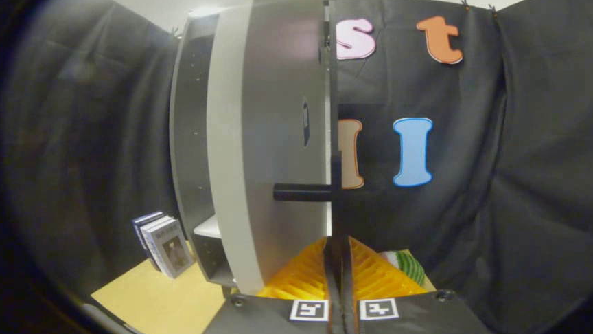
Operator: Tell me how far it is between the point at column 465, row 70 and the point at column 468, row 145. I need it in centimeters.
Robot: 37.9 cm
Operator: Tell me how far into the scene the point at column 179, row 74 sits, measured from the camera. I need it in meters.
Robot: Maybe 0.454 m.
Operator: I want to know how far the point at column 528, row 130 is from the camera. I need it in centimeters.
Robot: I'd estimate 50.4 cm.
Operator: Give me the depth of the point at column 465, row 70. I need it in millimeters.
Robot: 664 mm or so.
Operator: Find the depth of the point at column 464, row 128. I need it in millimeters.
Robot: Roughly 722 mm from the viewpoint.
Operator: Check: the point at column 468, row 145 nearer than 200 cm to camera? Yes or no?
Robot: yes
